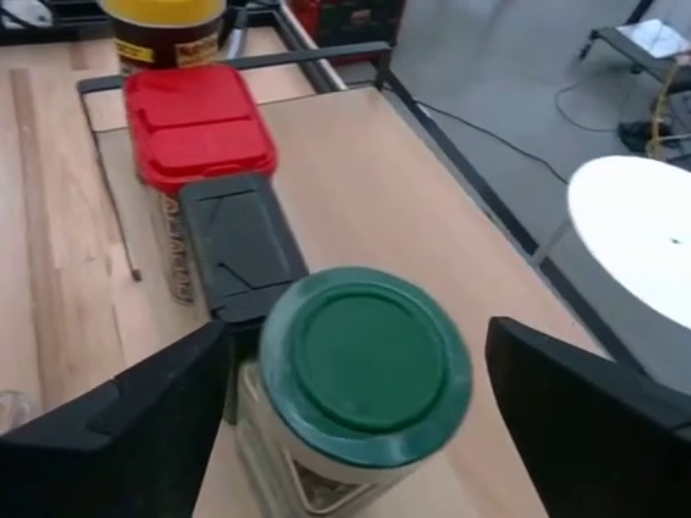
The real-world distance between the spot at (48, 350) and the green-lidded jar seen at (362, 363) is approximately 1.1 feet.
The direct distance between the spot at (520, 137) and the spot at (477, 92) works out to 1.1 feet.
From the look of it, the green-lidded jar seen at (362, 363) is 0.3 feet from the camera.
From the viewpoint of this photo, the spot at (48, 350) is 1.1 feet away.
The spot at (461, 82) lies at roughly 7.5 feet from the camera.
